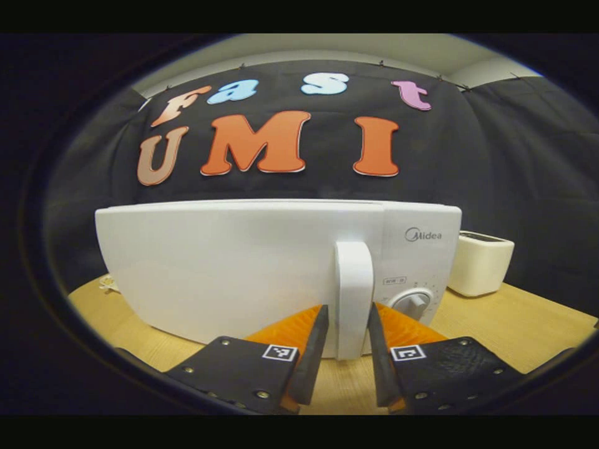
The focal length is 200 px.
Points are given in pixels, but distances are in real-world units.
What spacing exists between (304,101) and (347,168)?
1.176 feet

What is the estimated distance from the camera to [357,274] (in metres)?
0.105

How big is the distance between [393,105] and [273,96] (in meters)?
0.439

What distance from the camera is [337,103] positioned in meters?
0.563

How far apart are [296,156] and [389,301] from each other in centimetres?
59.3

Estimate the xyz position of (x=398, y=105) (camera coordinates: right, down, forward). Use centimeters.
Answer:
(29.5, -45.0, 48.2)

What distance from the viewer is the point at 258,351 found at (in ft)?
0.228

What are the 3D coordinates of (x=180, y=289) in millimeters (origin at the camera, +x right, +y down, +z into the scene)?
(-109, 62, 146)

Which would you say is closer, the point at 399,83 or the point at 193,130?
the point at 399,83

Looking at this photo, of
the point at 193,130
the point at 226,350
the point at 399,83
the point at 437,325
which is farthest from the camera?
the point at 193,130

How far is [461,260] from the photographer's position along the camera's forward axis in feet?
0.876

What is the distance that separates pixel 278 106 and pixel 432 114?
0.545 meters

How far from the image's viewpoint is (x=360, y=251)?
113mm

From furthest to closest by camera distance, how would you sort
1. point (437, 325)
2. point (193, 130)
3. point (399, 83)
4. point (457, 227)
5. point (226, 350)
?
point (193, 130), point (399, 83), point (437, 325), point (457, 227), point (226, 350)

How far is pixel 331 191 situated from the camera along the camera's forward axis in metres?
0.580

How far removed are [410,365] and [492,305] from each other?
1.170ft

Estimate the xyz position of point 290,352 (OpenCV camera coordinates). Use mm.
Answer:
(-7, 61, 68)

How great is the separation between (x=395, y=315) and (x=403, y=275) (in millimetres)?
41

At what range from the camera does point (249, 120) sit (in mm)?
629

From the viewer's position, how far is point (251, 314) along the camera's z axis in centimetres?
14.2

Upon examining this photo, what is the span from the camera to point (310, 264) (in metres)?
0.128

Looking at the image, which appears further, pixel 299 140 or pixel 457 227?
pixel 299 140
